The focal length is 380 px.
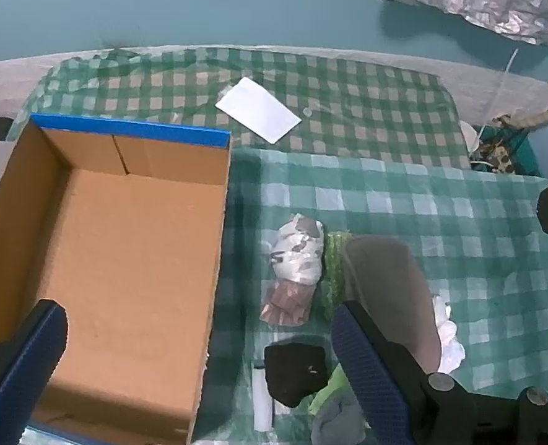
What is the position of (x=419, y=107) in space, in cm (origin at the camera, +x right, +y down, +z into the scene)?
(42.6, -31.3, 99.3)

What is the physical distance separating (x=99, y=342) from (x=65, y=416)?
0.303 ft

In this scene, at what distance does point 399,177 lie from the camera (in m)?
0.502

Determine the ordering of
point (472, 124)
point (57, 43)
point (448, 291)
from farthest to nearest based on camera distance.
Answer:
1. point (472, 124)
2. point (57, 43)
3. point (448, 291)

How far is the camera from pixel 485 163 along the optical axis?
1.272 metres

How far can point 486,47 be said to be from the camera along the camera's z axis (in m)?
0.954

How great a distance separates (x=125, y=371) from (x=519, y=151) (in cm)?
158.1

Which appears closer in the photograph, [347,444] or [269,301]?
[347,444]

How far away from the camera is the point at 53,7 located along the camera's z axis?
2.300ft

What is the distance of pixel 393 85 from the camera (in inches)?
39.31

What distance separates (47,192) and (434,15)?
3.271 ft

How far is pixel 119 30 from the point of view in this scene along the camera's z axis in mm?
820

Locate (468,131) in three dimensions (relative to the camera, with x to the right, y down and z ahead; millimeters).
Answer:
(687, -294, 1168)

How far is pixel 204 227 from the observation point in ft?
1.415

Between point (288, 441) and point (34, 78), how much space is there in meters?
1.126

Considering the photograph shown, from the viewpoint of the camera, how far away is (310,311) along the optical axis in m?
0.416

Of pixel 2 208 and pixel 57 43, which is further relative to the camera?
pixel 57 43

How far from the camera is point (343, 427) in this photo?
32.6cm

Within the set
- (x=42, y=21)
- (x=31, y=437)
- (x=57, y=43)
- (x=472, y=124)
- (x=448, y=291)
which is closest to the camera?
(x=31, y=437)

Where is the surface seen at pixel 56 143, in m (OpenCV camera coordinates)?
(-0.249, -0.091, 0.380)

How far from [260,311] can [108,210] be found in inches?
8.43

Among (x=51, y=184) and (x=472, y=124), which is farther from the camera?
(x=472, y=124)

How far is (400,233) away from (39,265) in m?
0.444
